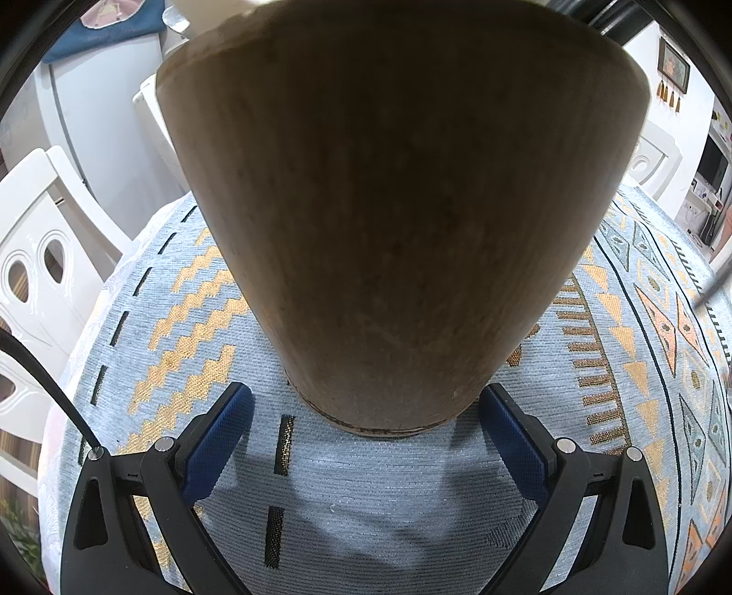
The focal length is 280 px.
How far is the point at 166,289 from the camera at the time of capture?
0.497ft

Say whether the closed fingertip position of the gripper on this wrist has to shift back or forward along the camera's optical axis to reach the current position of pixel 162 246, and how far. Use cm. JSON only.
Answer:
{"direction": "forward", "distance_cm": 4.7}

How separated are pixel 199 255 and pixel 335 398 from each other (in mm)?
152

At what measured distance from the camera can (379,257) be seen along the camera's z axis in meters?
0.04

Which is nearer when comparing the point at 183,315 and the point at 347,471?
the point at 347,471

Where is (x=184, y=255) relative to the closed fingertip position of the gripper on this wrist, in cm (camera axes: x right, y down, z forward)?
(-12.7, -7.1, 4.0)

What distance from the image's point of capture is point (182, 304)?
14.5cm

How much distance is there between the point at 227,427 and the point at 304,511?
0.04 meters

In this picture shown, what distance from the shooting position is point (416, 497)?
0.287 feet

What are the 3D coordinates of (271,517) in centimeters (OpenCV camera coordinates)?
(-3.5, 8.0, 8.1)

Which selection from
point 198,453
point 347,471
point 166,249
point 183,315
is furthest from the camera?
point 166,249

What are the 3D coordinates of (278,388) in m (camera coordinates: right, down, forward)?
(-0.037, 0.036, 0.117)

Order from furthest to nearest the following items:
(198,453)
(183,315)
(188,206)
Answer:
(188,206) > (183,315) > (198,453)

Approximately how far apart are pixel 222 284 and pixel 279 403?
0.08 metres

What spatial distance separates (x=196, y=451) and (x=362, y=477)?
0.199ft

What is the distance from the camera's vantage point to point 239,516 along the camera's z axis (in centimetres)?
8.0

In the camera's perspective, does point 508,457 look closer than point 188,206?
Yes

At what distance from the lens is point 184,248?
175 millimetres

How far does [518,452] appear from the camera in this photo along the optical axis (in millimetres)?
71

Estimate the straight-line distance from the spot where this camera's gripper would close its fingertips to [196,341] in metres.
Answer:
0.09

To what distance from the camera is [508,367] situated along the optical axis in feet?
0.39

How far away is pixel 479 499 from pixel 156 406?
0.502 feet

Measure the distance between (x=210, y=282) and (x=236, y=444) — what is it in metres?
0.10

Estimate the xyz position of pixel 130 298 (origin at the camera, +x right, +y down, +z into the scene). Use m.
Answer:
(-0.161, -0.005, 0.147)

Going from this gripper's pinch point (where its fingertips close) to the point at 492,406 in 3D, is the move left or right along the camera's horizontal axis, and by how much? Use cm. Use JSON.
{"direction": "right", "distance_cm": 5.0}

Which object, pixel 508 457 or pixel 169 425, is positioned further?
pixel 169 425

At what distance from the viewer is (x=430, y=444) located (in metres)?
0.10
